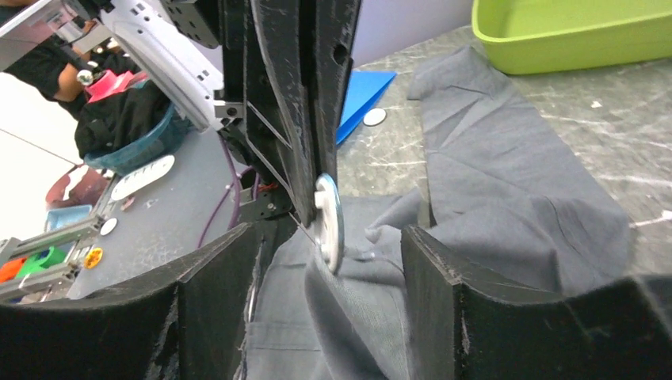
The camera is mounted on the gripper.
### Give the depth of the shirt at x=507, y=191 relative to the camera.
The depth is 418 mm.

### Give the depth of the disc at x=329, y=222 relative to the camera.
The depth is 147 mm.

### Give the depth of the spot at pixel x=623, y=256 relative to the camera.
The depth is 329 mm.

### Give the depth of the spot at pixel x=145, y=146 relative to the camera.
The depth is 775 mm.

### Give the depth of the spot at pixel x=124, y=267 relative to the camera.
The depth is 634 mm.

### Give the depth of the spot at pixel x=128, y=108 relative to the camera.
The depth is 774 mm.

